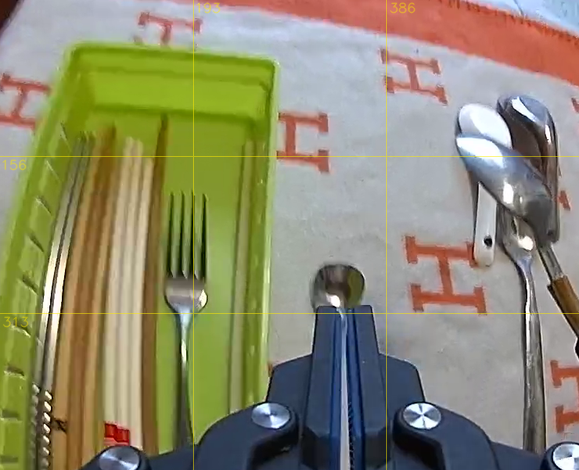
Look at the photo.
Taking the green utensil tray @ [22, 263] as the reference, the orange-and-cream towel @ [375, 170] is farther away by 9cm.
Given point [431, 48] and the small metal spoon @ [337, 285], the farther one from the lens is point [431, 48].
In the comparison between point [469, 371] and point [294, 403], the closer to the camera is point [294, 403].
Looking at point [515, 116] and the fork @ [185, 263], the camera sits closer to the fork @ [185, 263].
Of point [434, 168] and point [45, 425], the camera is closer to point [45, 425].
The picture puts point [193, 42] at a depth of 30cm.
